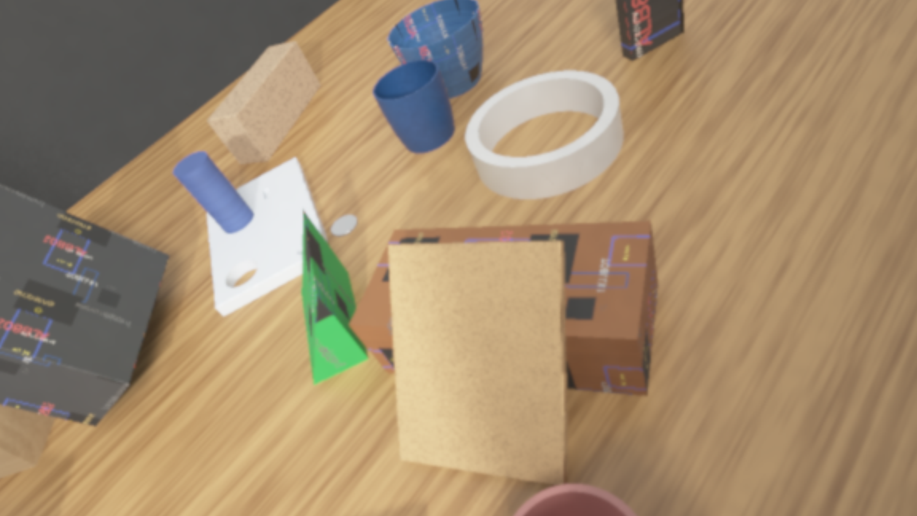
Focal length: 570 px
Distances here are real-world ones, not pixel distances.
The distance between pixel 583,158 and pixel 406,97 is 12.3cm.
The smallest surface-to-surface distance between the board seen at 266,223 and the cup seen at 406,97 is 7.3cm.
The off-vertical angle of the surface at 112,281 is 29°.
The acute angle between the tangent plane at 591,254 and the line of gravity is 90°.
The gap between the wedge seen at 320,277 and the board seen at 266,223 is 1.9cm.
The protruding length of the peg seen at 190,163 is 5.2cm.
